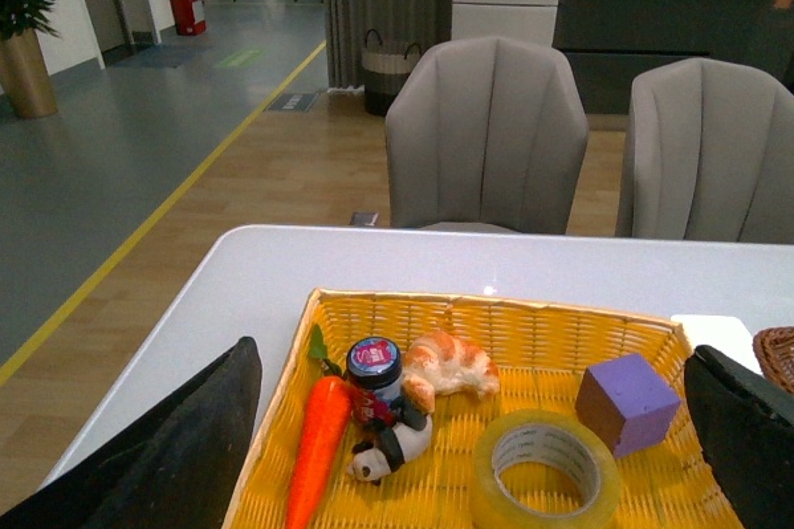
(1) How far apart sideways are the gripper tips and the tape seen at (x=542, y=436), and in what direction? Give it in centimetres. Roughly is fine.
Solution: 9 cm to the right.
(2) How much does the wrist need to advance for the fingertips to be even with the tape seen at (x=542, y=436)? Give it in centimetres. Roughly is fine.
Solution: Around 22 cm.
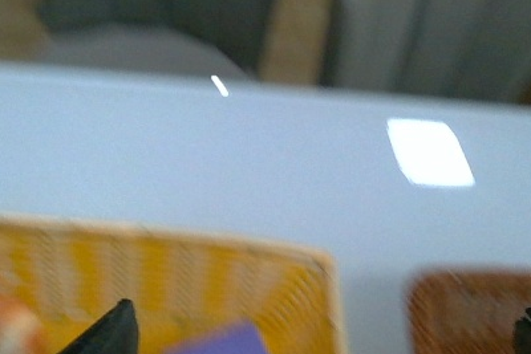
(3) How far apart sideways are the gripper tips and the brown basket seen at (x=465, y=310), and in what direction? Give it in centimetres. Roughly is fine.
Solution: 13 cm to the right.
(4) How much does the wrist need to advance for the fingertips to be even with the brown basket seen at (x=465, y=310)? Give it in centimetres. Roughly is fine.
Solution: Around 21 cm.
